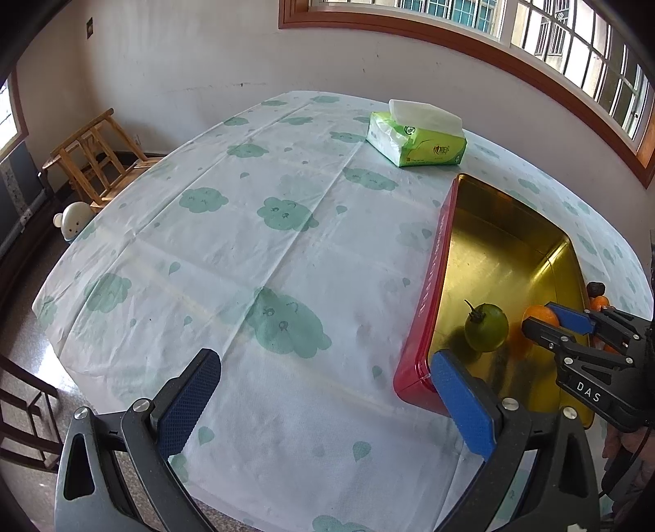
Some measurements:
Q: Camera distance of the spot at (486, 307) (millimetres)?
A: Around 158 mm.
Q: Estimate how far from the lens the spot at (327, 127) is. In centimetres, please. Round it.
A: Around 39 cm.
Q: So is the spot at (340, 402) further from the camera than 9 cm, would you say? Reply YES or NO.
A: YES.
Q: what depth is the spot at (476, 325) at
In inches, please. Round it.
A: Around 6 in.
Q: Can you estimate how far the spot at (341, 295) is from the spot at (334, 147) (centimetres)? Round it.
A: Around 25 cm.
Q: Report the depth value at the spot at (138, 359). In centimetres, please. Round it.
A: Around 15 cm.
